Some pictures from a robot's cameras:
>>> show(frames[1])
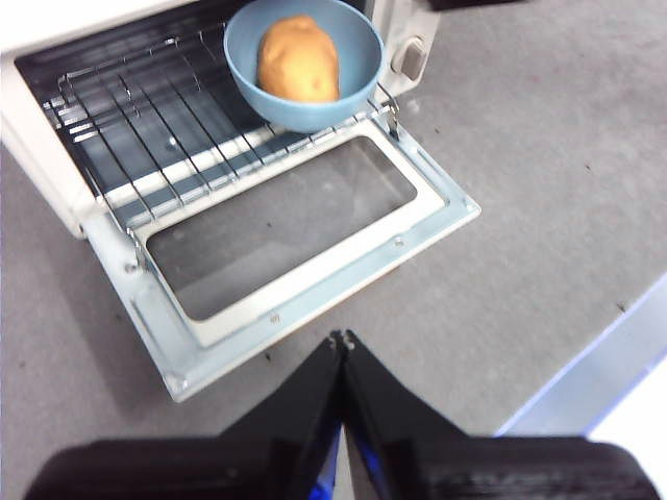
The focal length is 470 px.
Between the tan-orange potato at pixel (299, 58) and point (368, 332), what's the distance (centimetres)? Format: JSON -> {"estimate_cm": 22.3}
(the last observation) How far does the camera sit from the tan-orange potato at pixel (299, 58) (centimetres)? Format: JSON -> {"estimate_cm": 35.0}
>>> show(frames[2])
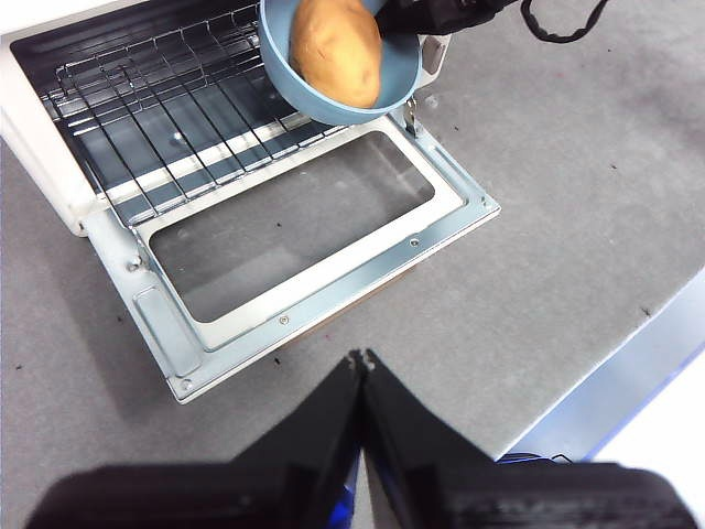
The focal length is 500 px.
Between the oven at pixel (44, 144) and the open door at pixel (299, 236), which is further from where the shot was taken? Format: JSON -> {"estimate": "open door"}
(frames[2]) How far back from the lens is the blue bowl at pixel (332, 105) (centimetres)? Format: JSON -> {"estimate_cm": 34.2}
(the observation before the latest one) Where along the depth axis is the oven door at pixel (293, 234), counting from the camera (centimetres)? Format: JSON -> {"estimate_cm": 43.5}
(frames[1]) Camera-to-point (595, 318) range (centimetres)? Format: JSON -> {"estimate_cm": 42.5}
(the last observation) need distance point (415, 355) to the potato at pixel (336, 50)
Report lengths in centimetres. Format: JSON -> {"estimate_cm": 23.4}
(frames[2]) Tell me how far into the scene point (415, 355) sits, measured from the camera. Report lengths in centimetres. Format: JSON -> {"estimate_cm": 39.8}
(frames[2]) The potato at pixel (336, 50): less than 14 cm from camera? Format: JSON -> {"estimate": false}
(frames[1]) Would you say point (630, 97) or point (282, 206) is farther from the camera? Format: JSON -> {"estimate": "point (630, 97)"}
